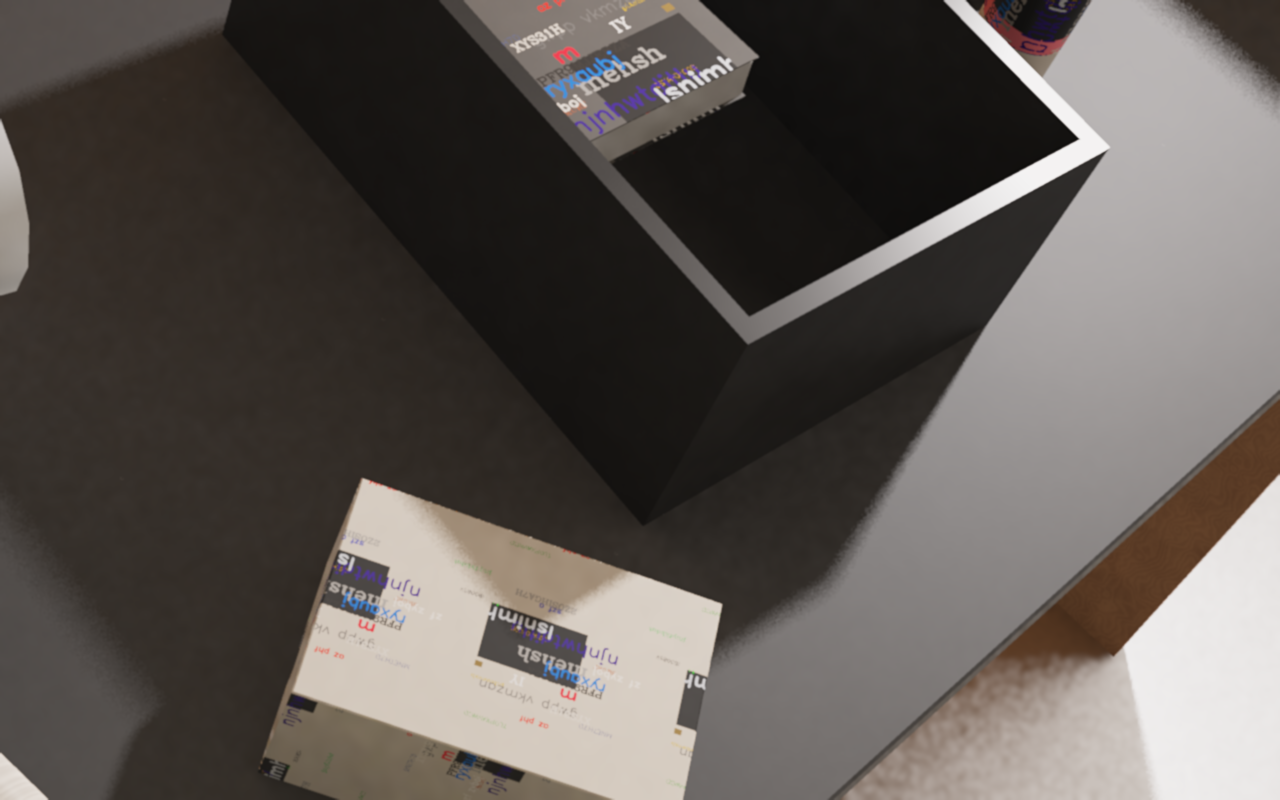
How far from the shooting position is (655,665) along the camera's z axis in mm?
1245

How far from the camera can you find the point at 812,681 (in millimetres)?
1371

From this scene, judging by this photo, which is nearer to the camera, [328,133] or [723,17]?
[328,133]

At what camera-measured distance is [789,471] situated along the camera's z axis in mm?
1453

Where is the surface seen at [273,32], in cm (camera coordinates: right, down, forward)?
(-21.3, -21.4, 147.1)

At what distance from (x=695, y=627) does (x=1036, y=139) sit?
38.7 cm

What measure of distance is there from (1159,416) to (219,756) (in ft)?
2.129

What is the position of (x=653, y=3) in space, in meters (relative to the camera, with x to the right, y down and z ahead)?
(0.008, -0.226, 1.444)

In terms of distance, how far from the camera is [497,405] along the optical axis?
141.4 centimetres

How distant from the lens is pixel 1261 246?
1697 millimetres

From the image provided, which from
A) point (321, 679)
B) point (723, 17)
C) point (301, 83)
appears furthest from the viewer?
point (723, 17)

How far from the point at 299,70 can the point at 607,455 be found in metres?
0.294

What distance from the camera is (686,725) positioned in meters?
1.230

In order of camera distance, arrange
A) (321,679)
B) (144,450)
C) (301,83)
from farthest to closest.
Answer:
(301,83), (144,450), (321,679)

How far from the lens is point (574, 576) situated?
126.1 cm

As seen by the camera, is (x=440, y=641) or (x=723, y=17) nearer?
(x=440, y=641)

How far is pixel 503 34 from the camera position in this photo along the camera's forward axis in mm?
1402

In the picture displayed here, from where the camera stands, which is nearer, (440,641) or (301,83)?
(440,641)

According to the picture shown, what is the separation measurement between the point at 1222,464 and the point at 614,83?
108.2 cm

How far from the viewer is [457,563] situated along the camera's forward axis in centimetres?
124.4

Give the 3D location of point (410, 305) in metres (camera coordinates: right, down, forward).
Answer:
(-0.130, -0.054, 1.436)

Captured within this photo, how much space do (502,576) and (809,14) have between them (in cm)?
48.2

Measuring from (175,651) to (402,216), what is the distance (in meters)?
0.313
